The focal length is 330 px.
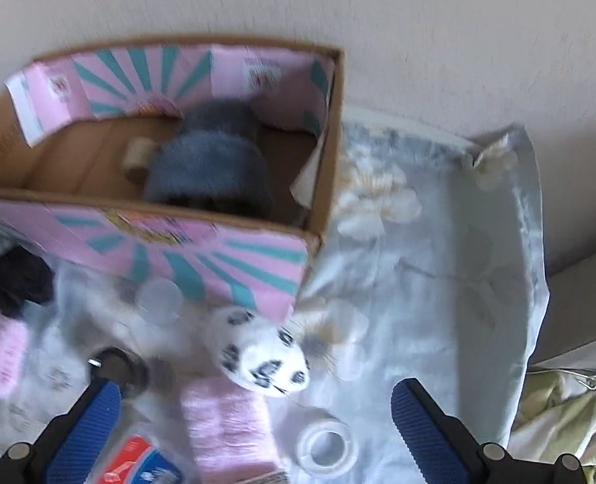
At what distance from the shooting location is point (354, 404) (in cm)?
22.1

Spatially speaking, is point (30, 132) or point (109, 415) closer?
point (109, 415)

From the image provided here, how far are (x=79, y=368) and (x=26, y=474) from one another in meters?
0.202

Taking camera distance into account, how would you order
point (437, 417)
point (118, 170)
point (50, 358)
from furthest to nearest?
point (118, 170), point (50, 358), point (437, 417)

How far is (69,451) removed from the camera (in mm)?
52

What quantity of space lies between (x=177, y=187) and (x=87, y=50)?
0.177m

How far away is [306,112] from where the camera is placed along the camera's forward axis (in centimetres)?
28.1

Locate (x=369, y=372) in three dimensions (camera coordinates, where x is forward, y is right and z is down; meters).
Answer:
(0.230, 0.057, 0.097)

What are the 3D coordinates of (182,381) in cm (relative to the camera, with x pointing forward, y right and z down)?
(21.2, -8.4, 10.2)

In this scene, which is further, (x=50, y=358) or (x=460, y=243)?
(x=460, y=243)

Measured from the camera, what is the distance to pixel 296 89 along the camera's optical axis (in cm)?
26.0

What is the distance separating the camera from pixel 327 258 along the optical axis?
251mm

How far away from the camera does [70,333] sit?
20.8cm

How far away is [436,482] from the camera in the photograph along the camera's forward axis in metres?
0.064

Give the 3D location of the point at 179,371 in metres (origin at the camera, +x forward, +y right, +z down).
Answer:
(0.213, -0.086, 0.094)

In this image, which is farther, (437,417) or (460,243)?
(460,243)

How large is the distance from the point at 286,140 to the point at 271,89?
0.165 feet

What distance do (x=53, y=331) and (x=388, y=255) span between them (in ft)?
0.948

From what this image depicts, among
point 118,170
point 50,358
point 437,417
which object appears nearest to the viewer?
point 437,417

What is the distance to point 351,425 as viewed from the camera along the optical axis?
217 mm

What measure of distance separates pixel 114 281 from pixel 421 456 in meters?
0.245

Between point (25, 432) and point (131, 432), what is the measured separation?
101mm

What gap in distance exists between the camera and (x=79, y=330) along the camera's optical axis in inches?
8.31
